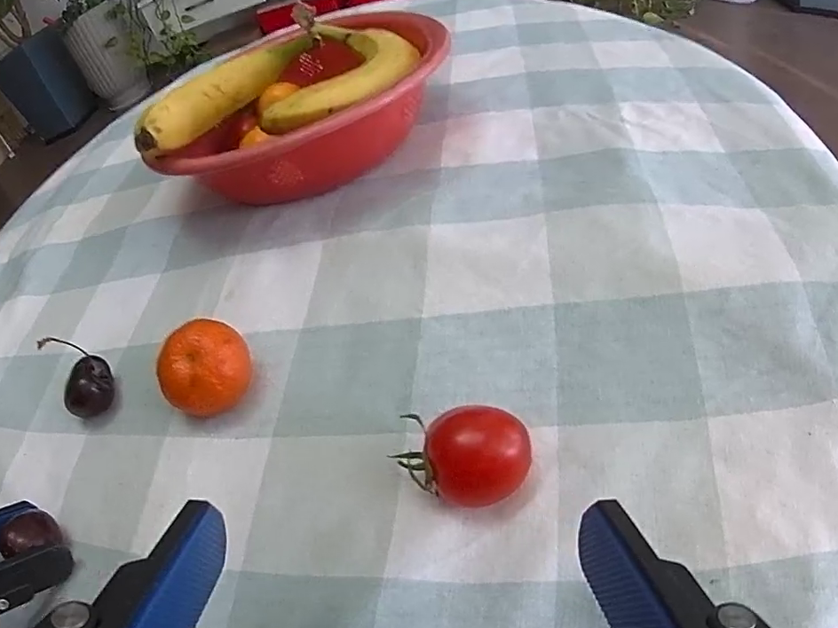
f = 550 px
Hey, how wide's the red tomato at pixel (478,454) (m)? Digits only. 0.039
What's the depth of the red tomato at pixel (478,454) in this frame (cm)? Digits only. 15.5
